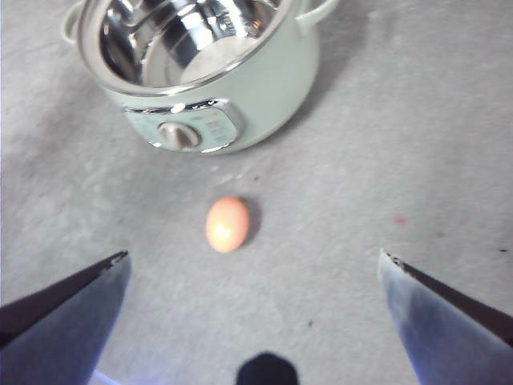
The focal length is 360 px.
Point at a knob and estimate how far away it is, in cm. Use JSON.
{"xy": [179, 135], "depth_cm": 34.7}
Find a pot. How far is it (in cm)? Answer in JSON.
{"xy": [255, 67], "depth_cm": 31.4}
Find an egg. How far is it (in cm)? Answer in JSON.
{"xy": [228, 214], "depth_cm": 36.7}
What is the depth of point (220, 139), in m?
0.362
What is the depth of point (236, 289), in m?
0.373
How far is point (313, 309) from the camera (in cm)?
34.6
